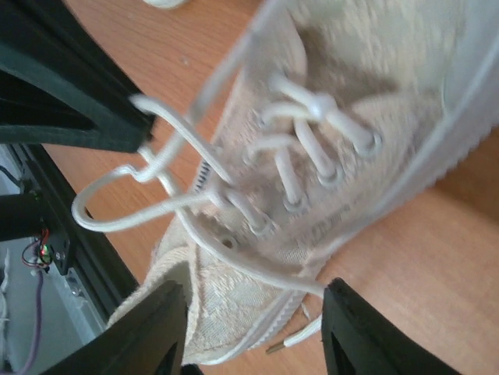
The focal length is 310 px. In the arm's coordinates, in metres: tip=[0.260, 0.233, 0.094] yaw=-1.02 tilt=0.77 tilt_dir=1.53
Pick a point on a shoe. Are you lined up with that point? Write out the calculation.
Shoe: pixel (306, 166)
Going straight down, the gripper lands at: (302, 271)
Error right in the image ≈ 0.003 m
Error up in the image ≈ 0.041 m
Image right, in the arm's axes = (cos(yaw), sin(yaw)) = (cos(-1.02), sin(-1.02)) = (0.523, -0.852)
Image up, in the arm's axes = (-sin(yaw), cos(yaw)) = (0.852, 0.523)
Move = error right * image right + error up * image up = 0.003 * (0.523, -0.852) + 0.041 * (0.852, 0.523) = (0.037, 0.019) m
Target = tip + move = (0.260, 0.233) + (0.037, 0.019) = (0.297, 0.252) m
Length of the move = sqrt(0.037^2 + 0.019^2) = 0.042 m
Lined up (within 0.02 m)? 0.042 >= 0.02, so no
